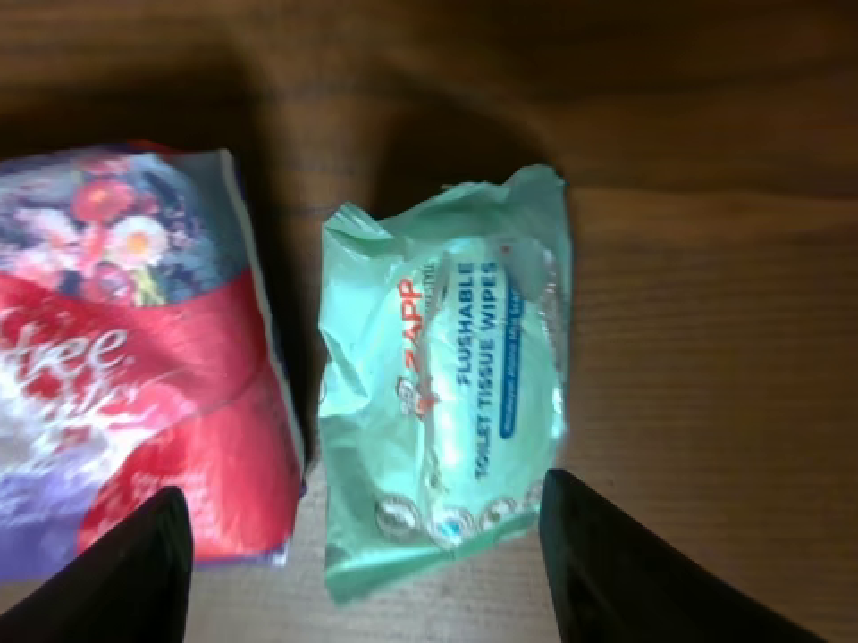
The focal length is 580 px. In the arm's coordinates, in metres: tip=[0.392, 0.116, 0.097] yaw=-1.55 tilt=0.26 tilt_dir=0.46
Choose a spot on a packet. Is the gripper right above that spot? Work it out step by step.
Packet: at (445, 304)
Spot straight below the gripper: (379, 393)
Error right in the image ≈ 0.018 m
Error up in the image ≈ 0.029 m
Image right, in the arm's axes = (cos(yaw), sin(yaw)) = (cos(-1.55), sin(-1.55)) = (0.021, -1.000)
Image up, in the arm's axes = (-sin(yaw), cos(yaw)) = (1.000, 0.021)
Move = error right × image right + error up × image up = 0.018 × (0.021, -1.000) + 0.029 × (1.000, 0.021) = (0.029, -0.017) m
New position = tip + move = (0.392, 0.116) + (0.029, -0.017) = (0.421, 0.099) m
Length of the move = √(0.029² + (-0.017)²) = 0.034 m
Lined up (within 0.02 m)? 0.034 ≥ 0.02, so no
